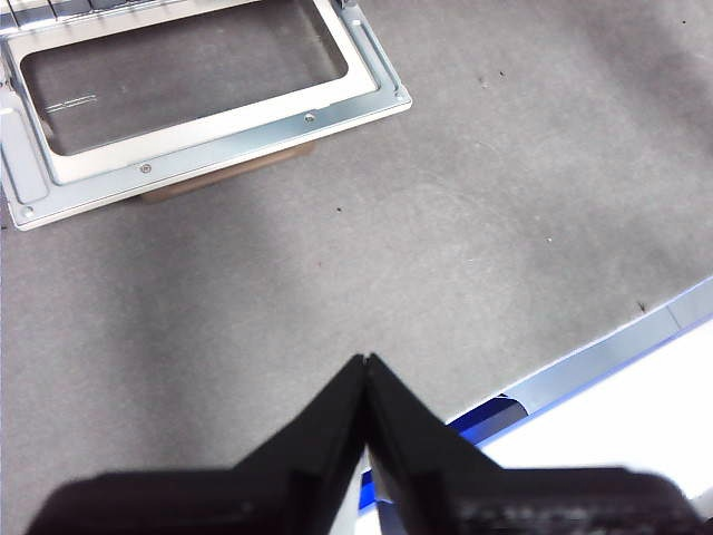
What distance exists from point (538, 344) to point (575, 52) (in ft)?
0.996

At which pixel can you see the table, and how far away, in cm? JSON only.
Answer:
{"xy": [446, 223], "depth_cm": 42.5}

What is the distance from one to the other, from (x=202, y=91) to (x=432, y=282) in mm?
245

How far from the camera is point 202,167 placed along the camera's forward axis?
0.358 metres

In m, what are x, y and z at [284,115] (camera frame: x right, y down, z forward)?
(-0.063, -0.121, 0.400)

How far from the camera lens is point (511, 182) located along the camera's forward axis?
0.450 meters

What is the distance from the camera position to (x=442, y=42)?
1.577 ft

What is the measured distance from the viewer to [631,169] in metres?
0.480

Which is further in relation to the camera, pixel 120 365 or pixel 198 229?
pixel 198 229

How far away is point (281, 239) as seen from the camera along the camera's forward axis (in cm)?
39.3

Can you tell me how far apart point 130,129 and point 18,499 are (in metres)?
0.266

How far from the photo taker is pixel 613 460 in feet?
1.322

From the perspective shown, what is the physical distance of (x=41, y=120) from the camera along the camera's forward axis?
383 millimetres

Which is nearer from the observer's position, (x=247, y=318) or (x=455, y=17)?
(x=247, y=318)

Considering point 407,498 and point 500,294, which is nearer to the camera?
point 407,498

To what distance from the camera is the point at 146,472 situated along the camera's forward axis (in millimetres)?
57

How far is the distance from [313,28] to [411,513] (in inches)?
18.22

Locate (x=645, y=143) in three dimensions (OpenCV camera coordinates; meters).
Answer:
(0.272, -0.121, 0.493)

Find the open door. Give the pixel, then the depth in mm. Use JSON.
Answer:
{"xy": [202, 106], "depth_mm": 413}
